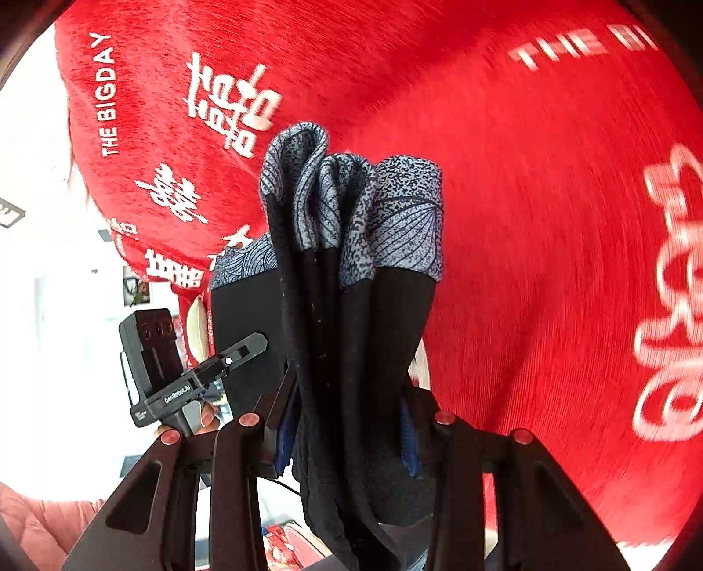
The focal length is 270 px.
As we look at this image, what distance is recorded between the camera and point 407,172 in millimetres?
108

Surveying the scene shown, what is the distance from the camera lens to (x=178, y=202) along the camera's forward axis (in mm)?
553

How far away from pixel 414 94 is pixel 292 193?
248 mm

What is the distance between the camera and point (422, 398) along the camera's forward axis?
9.2cm

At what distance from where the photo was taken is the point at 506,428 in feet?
0.505

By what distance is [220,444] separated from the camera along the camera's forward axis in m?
0.063

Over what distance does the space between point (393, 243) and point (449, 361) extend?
13.7cm

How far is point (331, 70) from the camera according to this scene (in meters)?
0.217

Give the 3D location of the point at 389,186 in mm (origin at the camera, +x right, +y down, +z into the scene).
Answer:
(18, -48, 106)

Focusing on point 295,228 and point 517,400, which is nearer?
point 295,228

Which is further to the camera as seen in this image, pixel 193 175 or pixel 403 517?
pixel 193 175

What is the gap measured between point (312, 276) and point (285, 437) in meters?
0.055

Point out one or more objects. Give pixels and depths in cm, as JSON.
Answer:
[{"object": "patterned waistband", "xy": [351, 206], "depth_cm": 9.9}, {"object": "pants", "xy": [351, 307], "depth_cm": 9.2}]

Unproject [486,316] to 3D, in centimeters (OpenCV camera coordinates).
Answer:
(10.0, 1.2, 17.4)

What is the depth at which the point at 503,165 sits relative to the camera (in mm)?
158

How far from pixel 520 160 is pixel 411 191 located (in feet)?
0.387

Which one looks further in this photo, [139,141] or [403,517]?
[139,141]

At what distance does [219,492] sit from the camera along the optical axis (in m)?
0.046
